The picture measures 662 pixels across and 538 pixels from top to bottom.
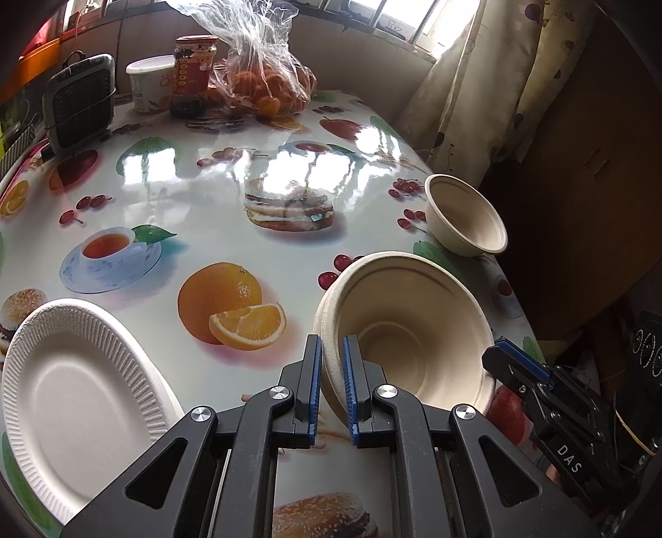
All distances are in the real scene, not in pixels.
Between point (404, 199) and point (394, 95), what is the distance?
0.525 metres

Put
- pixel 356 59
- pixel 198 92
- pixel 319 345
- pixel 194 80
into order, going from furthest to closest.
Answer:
pixel 356 59 → pixel 198 92 → pixel 194 80 → pixel 319 345

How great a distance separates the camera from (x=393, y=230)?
0.283 metres

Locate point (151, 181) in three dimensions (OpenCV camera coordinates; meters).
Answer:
(-0.189, -0.102, 0.208)

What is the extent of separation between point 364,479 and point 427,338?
11.6 centimetres

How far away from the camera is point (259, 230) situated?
0.220 metres

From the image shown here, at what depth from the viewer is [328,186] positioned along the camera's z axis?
0.287 m

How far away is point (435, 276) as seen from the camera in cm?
17.2

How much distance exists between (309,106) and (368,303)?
1.480ft

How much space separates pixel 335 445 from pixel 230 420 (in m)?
0.112

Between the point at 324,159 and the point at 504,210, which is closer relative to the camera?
the point at 324,159

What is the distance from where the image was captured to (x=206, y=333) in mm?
159

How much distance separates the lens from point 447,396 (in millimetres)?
152

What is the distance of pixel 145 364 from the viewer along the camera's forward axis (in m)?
0.105

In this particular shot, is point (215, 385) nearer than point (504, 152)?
Yes

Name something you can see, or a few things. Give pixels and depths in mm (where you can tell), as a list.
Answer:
- small grey heater (78, 108)
- curtain (476, 91): 381 mm
- single beige bowl (467, 219): 321 mm
- red-label jar (192, 75)
- white tub (147, 83)

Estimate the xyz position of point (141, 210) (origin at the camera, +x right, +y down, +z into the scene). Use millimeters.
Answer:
(-178, -64, 187)

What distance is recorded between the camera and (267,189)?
9.90 inches
